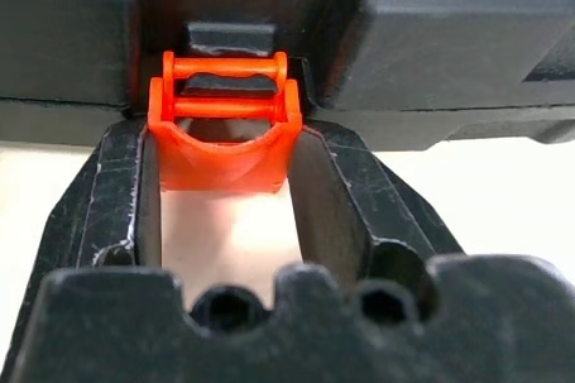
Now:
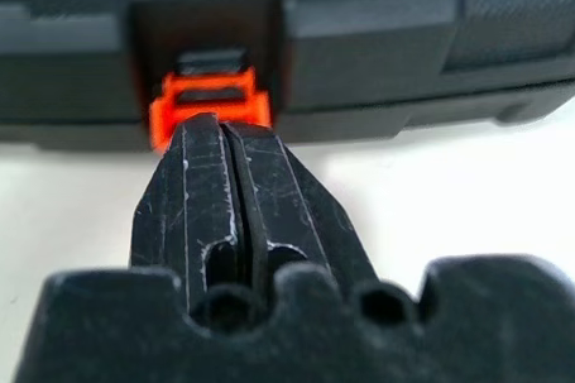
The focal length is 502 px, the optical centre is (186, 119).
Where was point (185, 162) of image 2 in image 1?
on the gripper
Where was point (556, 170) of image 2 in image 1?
out of view
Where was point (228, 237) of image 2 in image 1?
on the gripper
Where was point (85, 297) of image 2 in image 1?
on the gripper
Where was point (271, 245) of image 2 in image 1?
on the gripper
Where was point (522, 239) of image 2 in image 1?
out of view
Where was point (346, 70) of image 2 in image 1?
moved
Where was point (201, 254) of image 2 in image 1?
on the gripper
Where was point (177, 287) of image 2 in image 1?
on the gripper
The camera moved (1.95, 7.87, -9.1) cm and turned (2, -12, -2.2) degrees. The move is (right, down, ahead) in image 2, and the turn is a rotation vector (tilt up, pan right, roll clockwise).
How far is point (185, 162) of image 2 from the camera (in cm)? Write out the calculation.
Match in image 1: it moves with the camera, so can't triangulate
Estimated depth ≈ 9.5 cm
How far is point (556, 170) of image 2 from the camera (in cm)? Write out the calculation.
Match in image 1: out of view, so can't triangulate
Estimated depth ≈ 14.2 cm
